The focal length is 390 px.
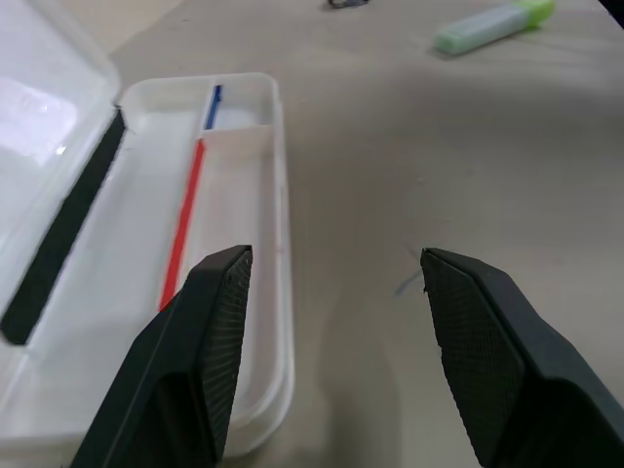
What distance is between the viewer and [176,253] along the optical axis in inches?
5.81

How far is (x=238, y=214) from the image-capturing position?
6.66 inches

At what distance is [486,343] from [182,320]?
0.05 meters

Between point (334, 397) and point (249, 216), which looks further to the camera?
point (249, 216)

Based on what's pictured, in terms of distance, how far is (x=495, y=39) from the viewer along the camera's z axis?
0.28 metres

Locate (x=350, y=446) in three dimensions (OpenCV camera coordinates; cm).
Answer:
(1.1, 5.8, 10.4)

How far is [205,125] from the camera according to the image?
0.20 meters

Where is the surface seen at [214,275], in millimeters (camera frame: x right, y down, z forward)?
(-20, 8, 77)

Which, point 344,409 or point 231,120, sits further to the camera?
point 231,120

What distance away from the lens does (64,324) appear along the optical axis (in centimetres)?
13.5

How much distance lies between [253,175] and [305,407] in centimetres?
11.3

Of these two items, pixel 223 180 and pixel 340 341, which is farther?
pixel 223 180

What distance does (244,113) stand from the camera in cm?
22.0

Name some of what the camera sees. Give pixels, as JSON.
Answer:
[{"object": "case", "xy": [59, 116]}]

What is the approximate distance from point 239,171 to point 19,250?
0.10 meters

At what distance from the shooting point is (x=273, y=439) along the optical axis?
107mm

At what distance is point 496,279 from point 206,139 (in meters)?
0.16

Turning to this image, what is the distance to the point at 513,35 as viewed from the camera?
286mm
